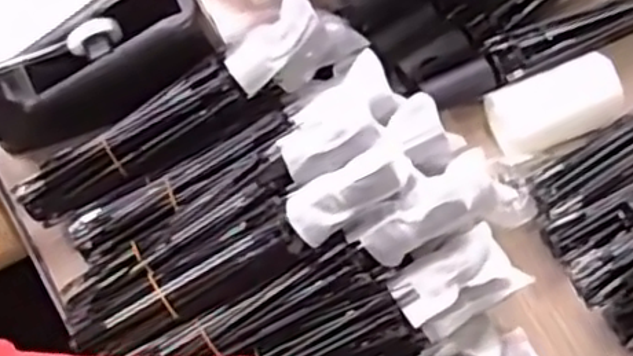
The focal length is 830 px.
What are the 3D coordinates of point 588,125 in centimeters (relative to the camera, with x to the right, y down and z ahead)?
(22.4, -4.3, 67.7)

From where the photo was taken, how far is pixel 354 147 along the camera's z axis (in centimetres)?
60.4

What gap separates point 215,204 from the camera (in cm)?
63.3

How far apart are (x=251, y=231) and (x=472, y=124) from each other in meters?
0.252

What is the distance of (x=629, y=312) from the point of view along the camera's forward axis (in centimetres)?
64.9

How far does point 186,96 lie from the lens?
650 millimetres

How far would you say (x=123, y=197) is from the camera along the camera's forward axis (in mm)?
671

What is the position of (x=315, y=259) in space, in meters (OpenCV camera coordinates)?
(0.000, 0.058, 0.587)

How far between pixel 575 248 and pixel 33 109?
1.476 feet

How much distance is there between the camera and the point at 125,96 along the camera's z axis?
68.8cm

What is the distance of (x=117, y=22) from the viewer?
65.4cm

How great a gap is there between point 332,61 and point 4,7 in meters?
0.392

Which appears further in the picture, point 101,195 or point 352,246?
point 101,195

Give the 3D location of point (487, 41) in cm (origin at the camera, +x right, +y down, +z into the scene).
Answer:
(14.5, -11.5, 69.9)

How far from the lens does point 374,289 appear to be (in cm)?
58.8

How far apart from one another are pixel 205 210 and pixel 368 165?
0.460ft

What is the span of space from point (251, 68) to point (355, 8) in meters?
0.124

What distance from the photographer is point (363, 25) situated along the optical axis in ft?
2.361

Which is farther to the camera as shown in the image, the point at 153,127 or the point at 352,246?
the point at 153,127

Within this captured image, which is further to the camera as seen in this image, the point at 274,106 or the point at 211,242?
the point at 274,106

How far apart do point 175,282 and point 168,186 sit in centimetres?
9.4
